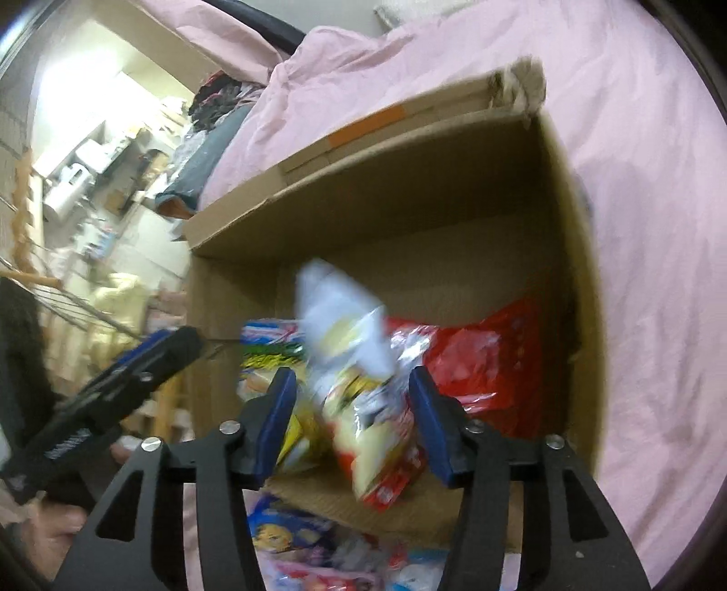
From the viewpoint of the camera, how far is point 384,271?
22.3 centimetres

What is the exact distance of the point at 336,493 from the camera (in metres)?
0.138

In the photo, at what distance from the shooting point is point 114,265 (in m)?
1.699

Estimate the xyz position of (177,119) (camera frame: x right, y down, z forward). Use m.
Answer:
(-1.798, -1.889, 2.004)

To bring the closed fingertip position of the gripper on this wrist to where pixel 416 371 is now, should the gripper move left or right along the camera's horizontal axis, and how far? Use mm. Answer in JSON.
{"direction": "right", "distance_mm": 24}

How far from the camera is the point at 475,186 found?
0.140 meters

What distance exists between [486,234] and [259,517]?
0.275 metres

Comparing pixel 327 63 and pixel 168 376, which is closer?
pixel 168 376

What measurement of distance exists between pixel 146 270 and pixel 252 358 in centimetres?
245.3

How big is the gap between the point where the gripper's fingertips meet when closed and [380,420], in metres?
0.026

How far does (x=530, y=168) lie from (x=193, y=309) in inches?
10.66

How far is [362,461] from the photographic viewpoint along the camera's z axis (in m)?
0.101

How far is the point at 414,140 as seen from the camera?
0.354ft

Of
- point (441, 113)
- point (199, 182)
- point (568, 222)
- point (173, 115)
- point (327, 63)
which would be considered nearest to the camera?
point (568, 222)

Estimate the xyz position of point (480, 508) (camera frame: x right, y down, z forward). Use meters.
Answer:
(0.028, 0.046, 0.045)

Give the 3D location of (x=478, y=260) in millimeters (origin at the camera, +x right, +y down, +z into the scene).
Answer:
(88, -30, 181)

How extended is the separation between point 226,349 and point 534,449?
254mm

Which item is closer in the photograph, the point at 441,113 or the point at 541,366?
the point at 541,366

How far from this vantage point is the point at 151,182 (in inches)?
80.30

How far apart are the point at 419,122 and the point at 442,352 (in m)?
0.230

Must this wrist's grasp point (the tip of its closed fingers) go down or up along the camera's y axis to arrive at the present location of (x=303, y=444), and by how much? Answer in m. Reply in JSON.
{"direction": "down", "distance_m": 0.046}

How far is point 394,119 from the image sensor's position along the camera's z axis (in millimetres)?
248

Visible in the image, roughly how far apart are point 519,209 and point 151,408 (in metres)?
1.848

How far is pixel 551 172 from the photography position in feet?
0.293

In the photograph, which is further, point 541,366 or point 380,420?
point 541,366

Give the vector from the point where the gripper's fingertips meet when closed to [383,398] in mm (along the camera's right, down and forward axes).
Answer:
(12, 3, -17)

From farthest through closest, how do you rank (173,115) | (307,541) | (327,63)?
1. (173,115)
2. (327,63)
3. (307,541)
